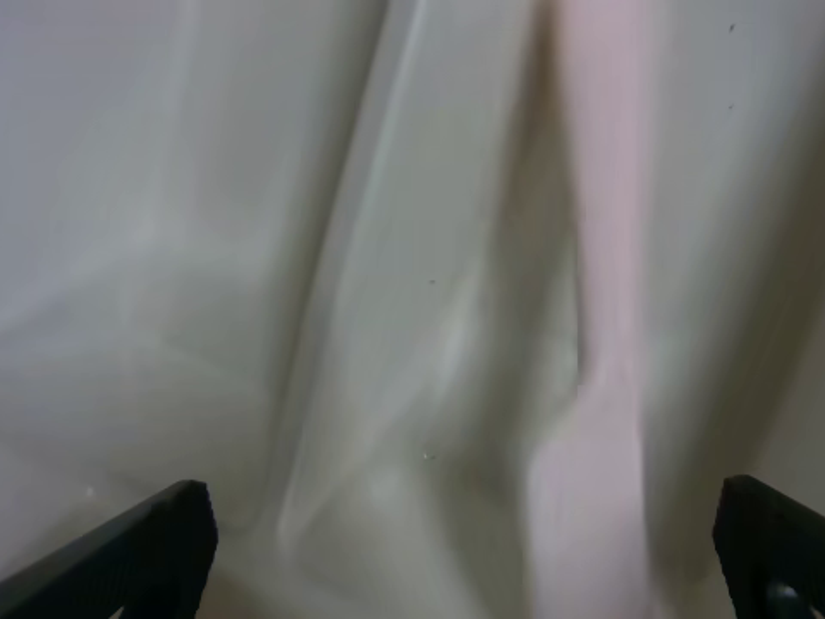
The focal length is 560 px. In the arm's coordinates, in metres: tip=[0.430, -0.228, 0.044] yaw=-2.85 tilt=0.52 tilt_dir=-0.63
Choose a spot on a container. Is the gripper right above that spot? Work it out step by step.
Container: pixel (176, 258)
Going straight down, the gripper lands at: (527, 436)
Gap right in the image ~ -0.111 m
Gap up in the image ~ 0.045 m
Image right, in the arm's axes = (cos(yaw), sin(yaw)) = (cos(-2.85), sin(-2.85)) = (-0.958, -0.287)
Image up, in the arm's axes = (-sin(yaw), cos(yaw)) = (0.287, -0.958)
Move = gap right * image right + gap up * image up = -0.111 * (-0.958, -0.287) + 0.045 * (0.287, -0.958) = (0.119, -0.011) m
New position = tip + move = (0.430, -0.228) + (0.119, -0.011) = (0.549, -0.239) m
Distance to move = sqrt(0.119**2 + (-0.011)**2) = 0.120 m
Lined up (within 0.02 m)? 0.120 >= 0.02, so no
